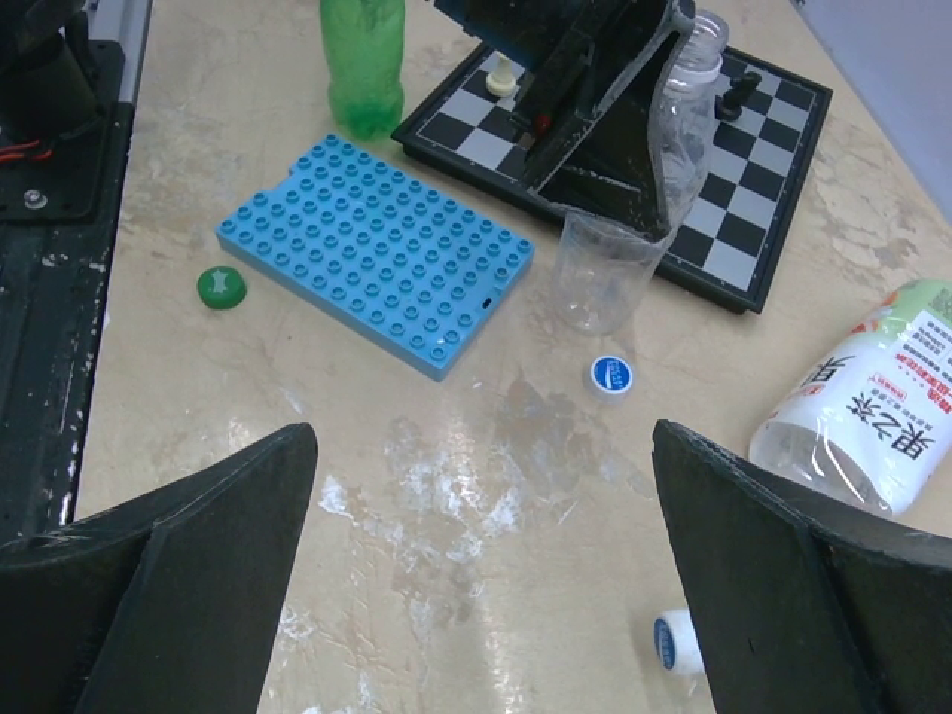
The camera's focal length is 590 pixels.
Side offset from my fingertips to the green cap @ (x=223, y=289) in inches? 6.8 to the left
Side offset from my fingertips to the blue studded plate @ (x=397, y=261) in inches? 2.4 to the left
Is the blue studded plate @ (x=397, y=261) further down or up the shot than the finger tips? up
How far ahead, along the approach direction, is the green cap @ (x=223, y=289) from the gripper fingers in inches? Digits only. 8.0
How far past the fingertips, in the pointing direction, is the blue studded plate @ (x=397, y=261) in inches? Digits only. 9.1
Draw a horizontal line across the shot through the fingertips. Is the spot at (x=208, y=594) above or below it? below
